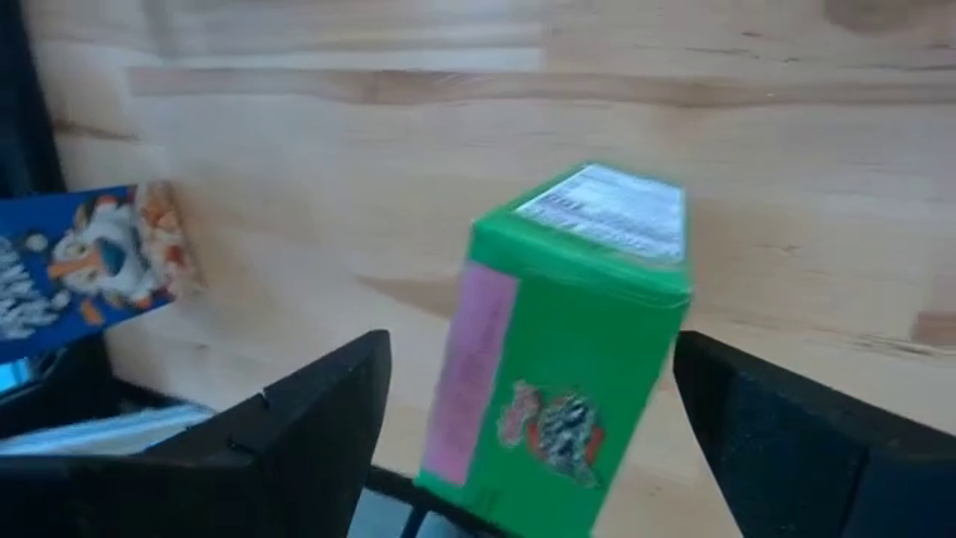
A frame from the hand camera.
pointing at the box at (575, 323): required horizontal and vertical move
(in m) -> 0.007 meters right; 0.013 meters up
